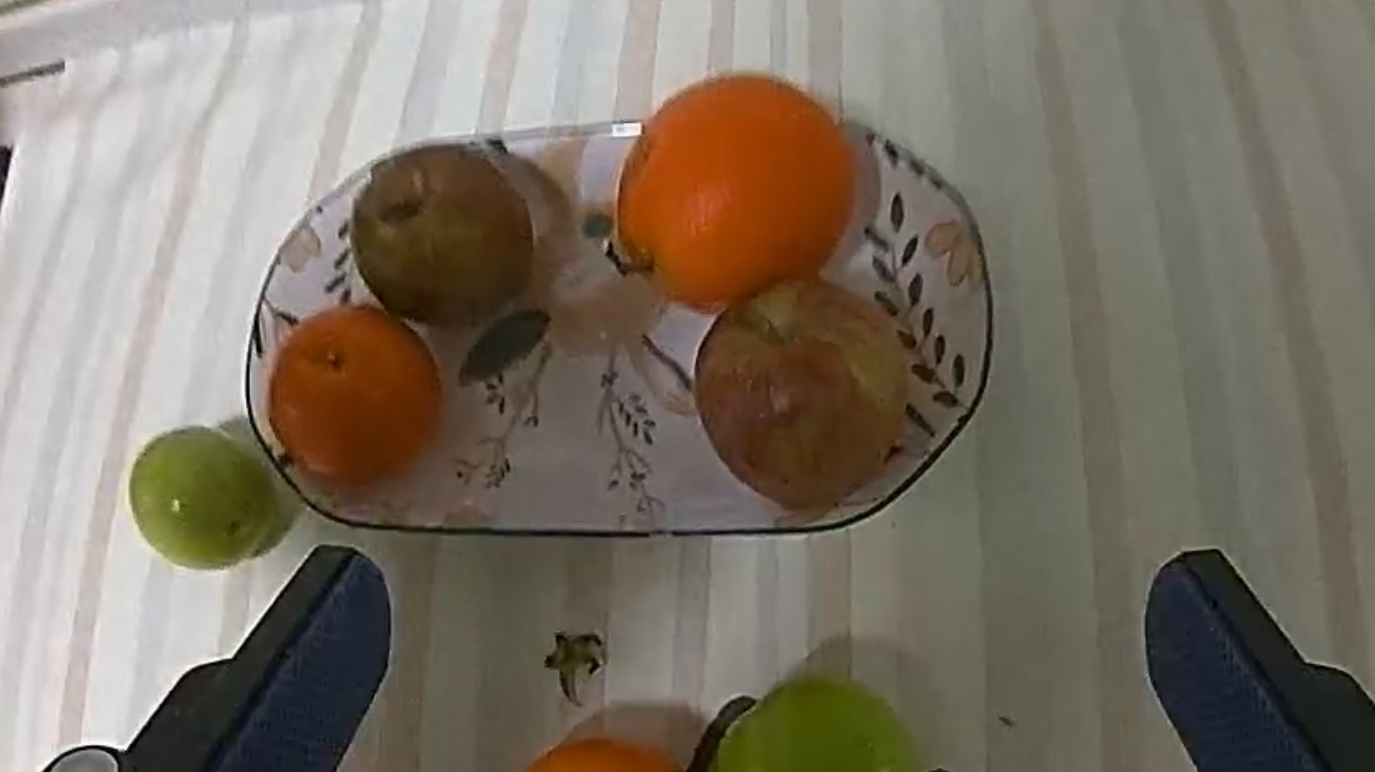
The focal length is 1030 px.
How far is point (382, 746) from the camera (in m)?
0.32
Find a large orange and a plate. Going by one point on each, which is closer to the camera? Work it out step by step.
Large orange: at (738, 187), depth ≈ 31.7 cm
Plate: at (571, 426), depth ≈ 36.1 cm
Comparison: 31.7 < 36.1
Closer: large orange
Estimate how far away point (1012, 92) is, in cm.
41.6
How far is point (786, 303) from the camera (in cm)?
30.6
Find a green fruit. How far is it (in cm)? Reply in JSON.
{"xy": [813, 764], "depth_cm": 26.0}
